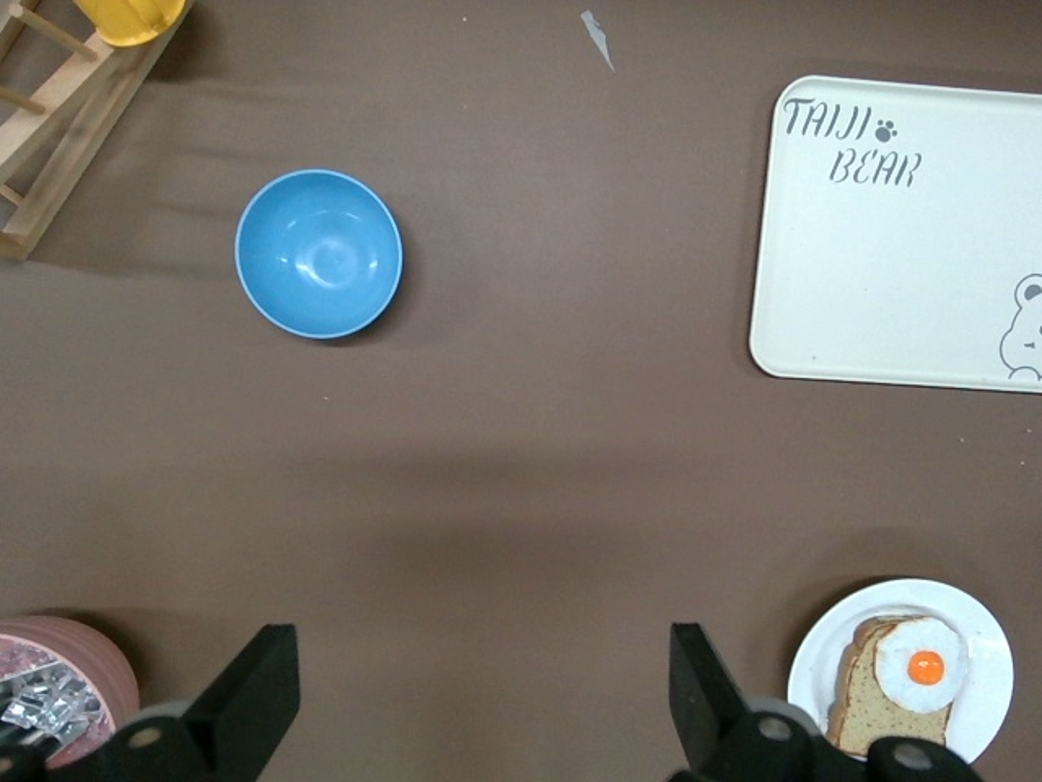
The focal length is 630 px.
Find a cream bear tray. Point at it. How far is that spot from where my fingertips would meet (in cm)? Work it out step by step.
Where the fingertips would meet: at (486, 636), depth ≈ 16.4 cm
Cream bear tray: at (899, 276), depth ≈ 57.9 cm
Forward = object depth − fingertip depth = 57.9 − 16.4 = 41.5 cm
Right of the fingertips ≈ 35.6 cm
Down from the fingertips ≈ -17.5 cm
Distance = √(forward² + right² + down²) = √(41.5² + 35.6² + (-17.5)²) = 57.4 cm
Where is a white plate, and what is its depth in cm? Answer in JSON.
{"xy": [982, 701], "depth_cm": 61.8}
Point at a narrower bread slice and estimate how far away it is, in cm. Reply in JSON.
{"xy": [863, 716], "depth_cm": 60.6}
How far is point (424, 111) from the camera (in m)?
0.55
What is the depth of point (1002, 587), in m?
0.63
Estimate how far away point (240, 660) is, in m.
0.13
